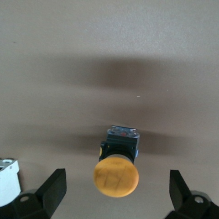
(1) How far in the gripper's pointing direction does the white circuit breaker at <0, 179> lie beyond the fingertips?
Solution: ~3.8 centimeters.
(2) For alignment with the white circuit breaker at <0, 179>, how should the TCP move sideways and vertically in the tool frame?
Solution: 14.1 centimeters left, then 2.5 centimeters down.
